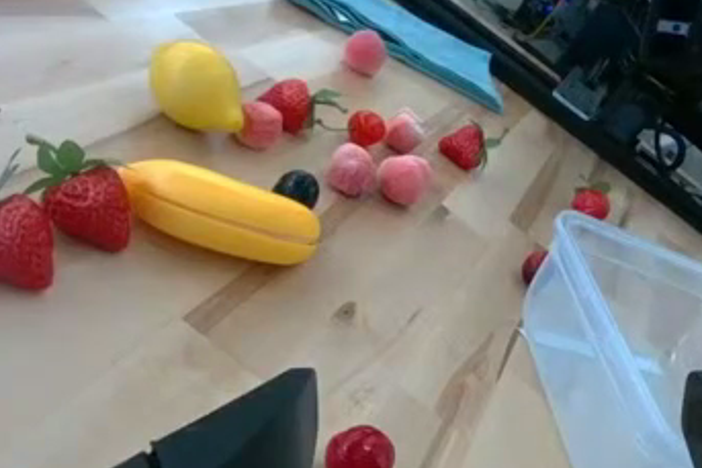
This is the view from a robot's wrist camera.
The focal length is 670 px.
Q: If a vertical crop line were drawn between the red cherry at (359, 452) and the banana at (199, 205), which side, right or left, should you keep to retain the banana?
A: left
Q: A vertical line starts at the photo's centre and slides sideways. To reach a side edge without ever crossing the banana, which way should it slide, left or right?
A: right
